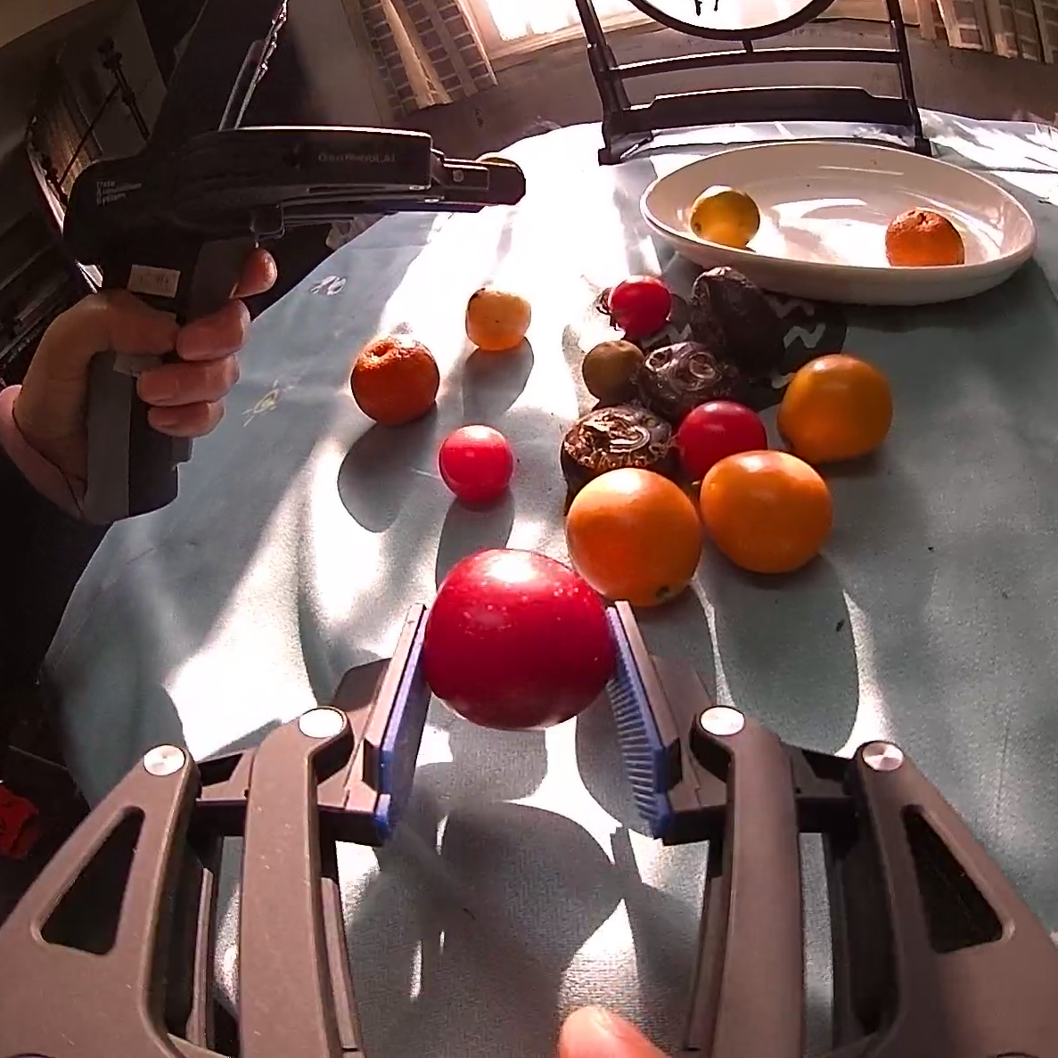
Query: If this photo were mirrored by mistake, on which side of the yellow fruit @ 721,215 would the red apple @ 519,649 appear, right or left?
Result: right
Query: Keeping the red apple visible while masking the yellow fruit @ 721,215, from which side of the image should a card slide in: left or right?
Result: right
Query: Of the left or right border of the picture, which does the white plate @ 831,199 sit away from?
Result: left
